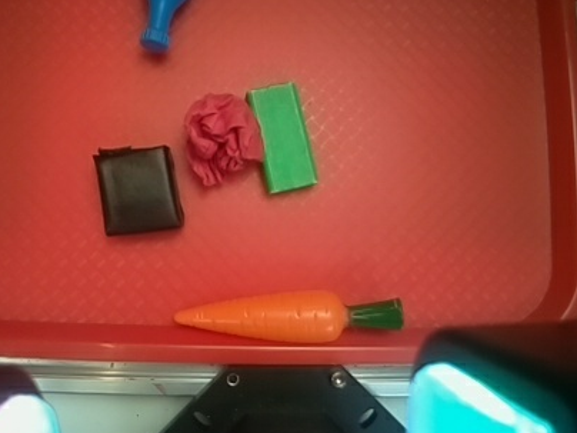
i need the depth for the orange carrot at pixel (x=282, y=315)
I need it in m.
Roughly 0.257 m
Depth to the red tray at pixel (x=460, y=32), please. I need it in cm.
Roughly 29.2 cm
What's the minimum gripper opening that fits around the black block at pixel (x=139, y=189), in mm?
Roughly 41 mm
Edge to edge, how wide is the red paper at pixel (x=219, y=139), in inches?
Roughly 1.6 in
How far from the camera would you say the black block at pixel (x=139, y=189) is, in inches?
Roughly 10.2 in
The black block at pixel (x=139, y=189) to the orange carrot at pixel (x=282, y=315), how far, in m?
Roughly 0.104 m
